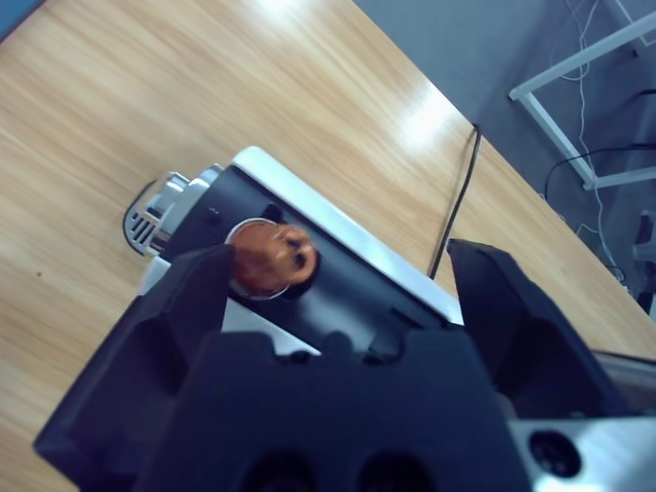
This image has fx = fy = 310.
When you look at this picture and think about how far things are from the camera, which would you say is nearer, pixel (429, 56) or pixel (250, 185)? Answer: pixel (250, 185)
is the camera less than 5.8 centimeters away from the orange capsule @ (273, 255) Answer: no
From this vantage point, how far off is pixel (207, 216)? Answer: 13.2 centimeters
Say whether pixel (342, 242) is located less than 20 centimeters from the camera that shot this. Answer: yes
